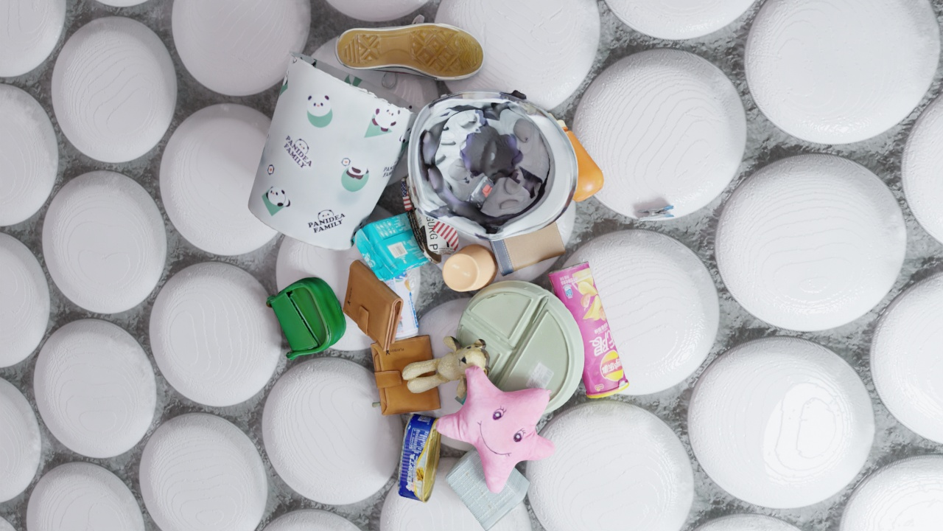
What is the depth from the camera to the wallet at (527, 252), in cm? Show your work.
Edge pixels: (495, 259), (562, 238)
Real size across the line of sight ≈ 11.6 cm
Apparent size = √((562 - 495)² + (259 - 238)²) = 70 px
Focal length ≈ 680 px
Distance from the camera = focal length · real size / apparent size = 680 · 11.6 / 70 = 112.7 cm
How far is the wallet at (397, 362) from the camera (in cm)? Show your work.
Edge pixels: (400, 340), (411, 413)
Real size across the line of sight ≈ 12.9 cm
Apparent size = √((411 - 400)² + (413 - 340)²) = 74 px
Distance from the camera = focal length · real size / apparent size = 680 · 12.9 / 74 = 118.5 cm
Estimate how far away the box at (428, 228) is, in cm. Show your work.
Edge pixels: (401, 189), (457, 249)
Real size across the line of sight ≈ 13.5 cm
Apparent size = √((457 - 401)² + (249 - 189)²) = 82 px
Distance from the camera = focal length · real size / apparent size = 680 · 13.5 / 82 = 112.0 cm
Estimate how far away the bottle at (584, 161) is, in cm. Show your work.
Edge pixels: (564, 121), (580, 201)
Real size across the line of sight ≈ 13.2 cm
Apparent size = √((580 - 564)² + (201 - 121)²) = 82 px
Distance from the camera = focal length · real size / apparent size = 680 · 13.2 / 82 = 109.5 cm
